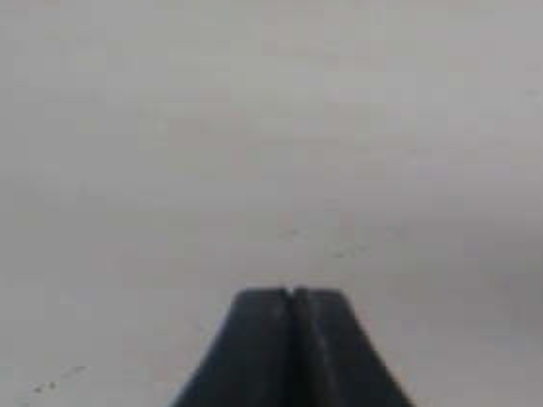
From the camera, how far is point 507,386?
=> 0.335m or so.
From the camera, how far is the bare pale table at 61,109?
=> 0.457m or so.
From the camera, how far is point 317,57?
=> 0.495m or so.
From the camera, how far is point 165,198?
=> 0.407m or so.
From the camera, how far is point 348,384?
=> 0.093m or so.
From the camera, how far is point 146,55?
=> 0.494m or so.
